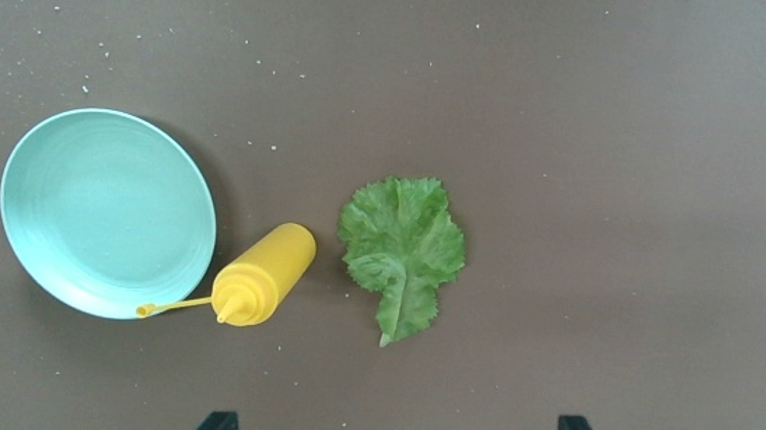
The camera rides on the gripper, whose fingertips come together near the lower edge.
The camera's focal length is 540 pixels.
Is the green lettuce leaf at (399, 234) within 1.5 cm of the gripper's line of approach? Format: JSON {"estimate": false}
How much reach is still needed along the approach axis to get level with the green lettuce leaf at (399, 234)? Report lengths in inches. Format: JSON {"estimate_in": 13.9}
